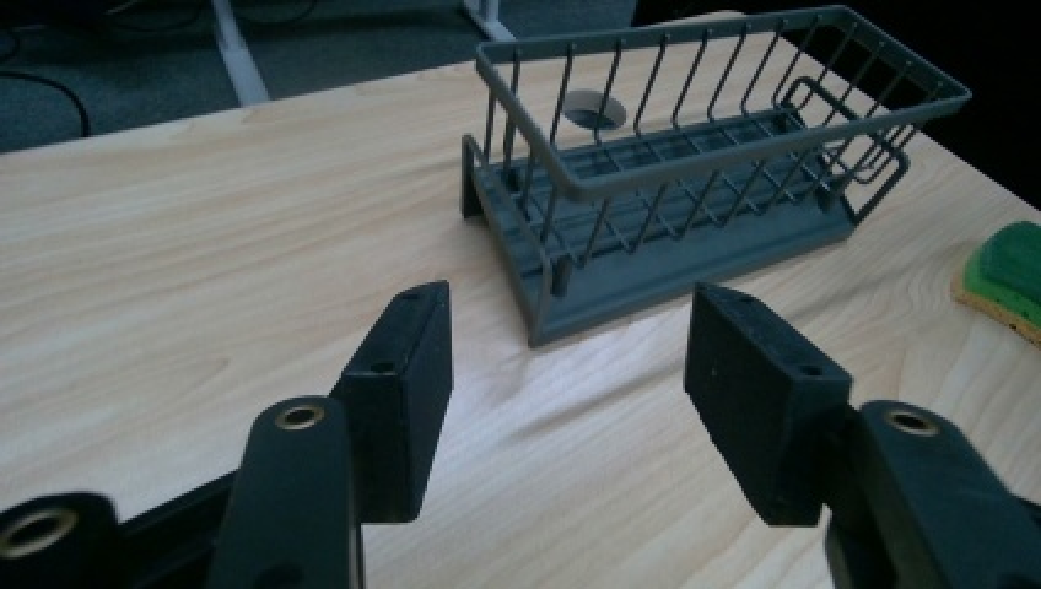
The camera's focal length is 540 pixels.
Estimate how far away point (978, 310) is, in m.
0.32
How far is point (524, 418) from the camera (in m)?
0.24
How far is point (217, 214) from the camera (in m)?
0.28
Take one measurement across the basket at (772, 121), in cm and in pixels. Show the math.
True size ≈ 25.4 cm
Edge pixels: (462, 212), (912, 54)
Apparent size = √((912 - 462)² + (212 - 54)²) = 477 px
